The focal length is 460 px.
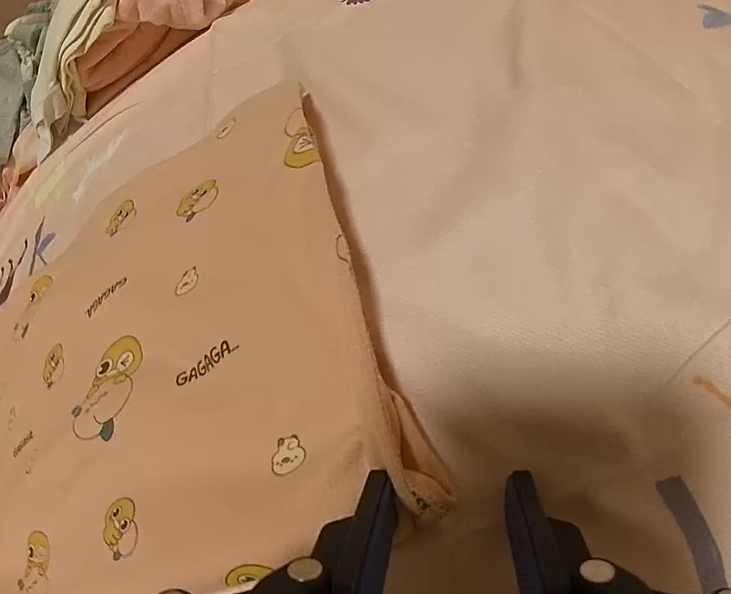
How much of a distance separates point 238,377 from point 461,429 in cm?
8.0

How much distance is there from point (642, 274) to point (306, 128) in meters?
0.140

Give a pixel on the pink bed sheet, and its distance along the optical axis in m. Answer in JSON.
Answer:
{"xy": [600, 220], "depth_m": 0.137}

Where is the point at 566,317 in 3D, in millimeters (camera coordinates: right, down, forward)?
(60, 5, 126)

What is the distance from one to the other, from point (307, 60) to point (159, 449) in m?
0.236

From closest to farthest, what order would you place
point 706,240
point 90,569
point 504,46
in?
point 706,240
point 90,569
point 504,46

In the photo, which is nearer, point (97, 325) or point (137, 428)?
point (137, 428)

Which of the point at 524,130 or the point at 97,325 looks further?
the point at 97,325

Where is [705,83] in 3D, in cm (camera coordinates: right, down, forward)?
(14.9, -11.1, 15.2)

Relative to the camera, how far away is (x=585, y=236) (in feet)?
0.448

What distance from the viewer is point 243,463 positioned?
14.1 centimetres

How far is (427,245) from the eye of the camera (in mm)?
158

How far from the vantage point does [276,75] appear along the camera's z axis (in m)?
0.270

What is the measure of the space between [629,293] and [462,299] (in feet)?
0.174

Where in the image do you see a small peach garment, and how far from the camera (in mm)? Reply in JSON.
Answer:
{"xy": [172, 331], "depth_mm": 177}

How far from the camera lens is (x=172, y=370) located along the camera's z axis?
0.553 ft

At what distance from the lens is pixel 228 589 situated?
0.397 feet

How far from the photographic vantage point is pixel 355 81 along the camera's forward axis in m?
0.229

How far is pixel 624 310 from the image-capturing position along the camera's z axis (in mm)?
120
